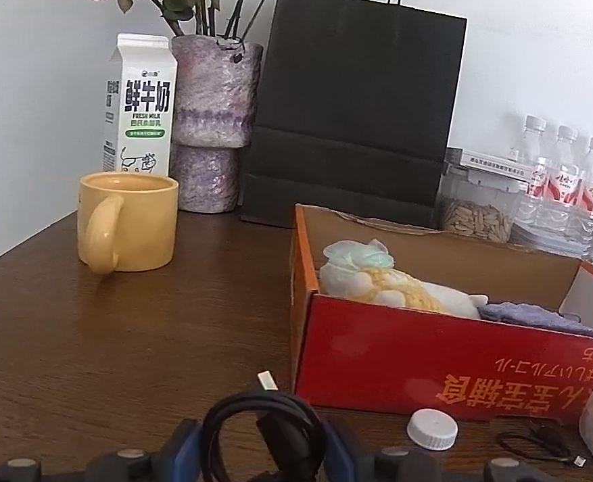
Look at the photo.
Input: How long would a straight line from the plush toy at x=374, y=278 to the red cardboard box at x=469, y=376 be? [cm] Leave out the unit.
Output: 10.1
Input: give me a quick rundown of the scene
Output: A dark wooden table against a white wall, with a yellow mug, a fresh milk carton, a mottled purple-grey vase and a large black paper bag toward the back. On the right is an open red cardboard box with a soft toy and a purple cloth item inside, with a clear container and water bottles behind it. A white cap and some black cable sit near the front.
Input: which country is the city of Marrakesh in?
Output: Morocco
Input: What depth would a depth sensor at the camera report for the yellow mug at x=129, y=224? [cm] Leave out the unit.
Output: 42.8
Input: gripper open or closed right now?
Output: Can't tell for sure, since a looped black cable covers the middle of the gripper at the bottom edge.
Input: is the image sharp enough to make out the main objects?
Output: Yes, it's a little soft but the main objects are clear.
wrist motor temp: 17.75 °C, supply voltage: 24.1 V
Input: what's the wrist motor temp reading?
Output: 17.75 °C
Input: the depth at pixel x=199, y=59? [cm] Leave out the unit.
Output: 61.5
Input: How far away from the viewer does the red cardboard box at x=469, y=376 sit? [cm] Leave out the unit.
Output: 28.1
